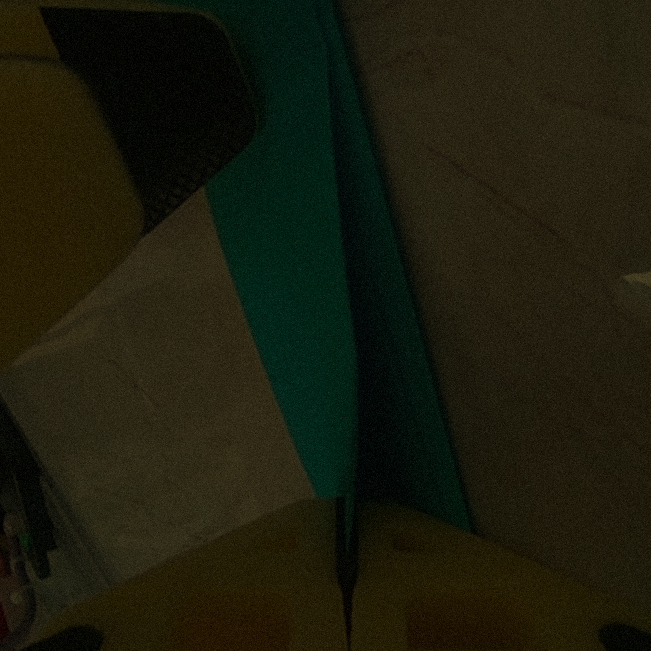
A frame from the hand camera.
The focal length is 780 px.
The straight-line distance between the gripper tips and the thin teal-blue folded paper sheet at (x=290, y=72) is 6 cm.
